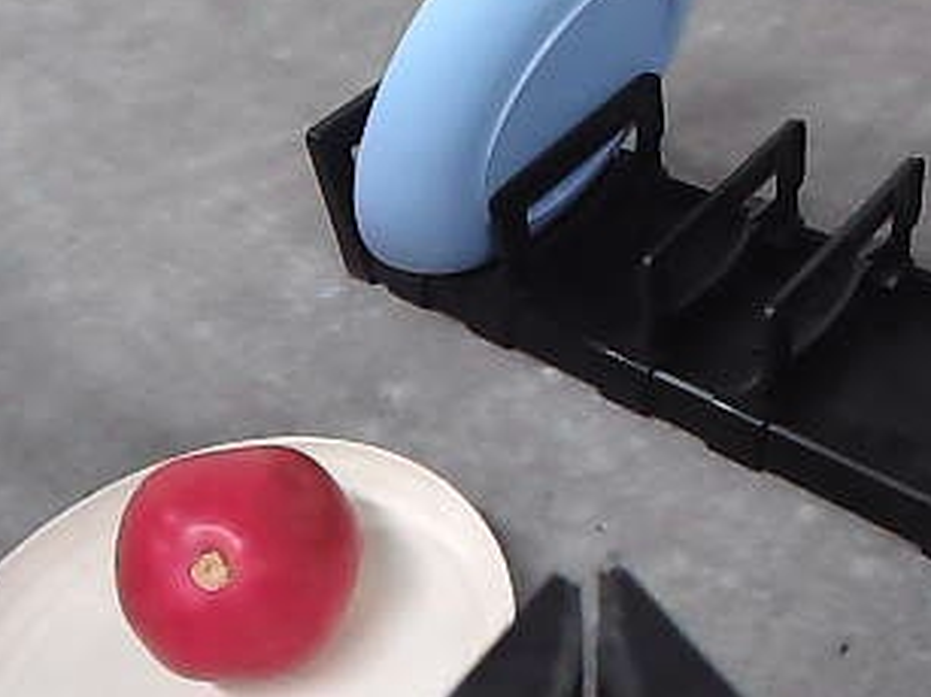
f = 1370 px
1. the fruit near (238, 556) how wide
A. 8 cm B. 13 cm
A
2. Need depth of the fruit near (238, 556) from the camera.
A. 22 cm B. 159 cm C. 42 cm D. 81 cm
C
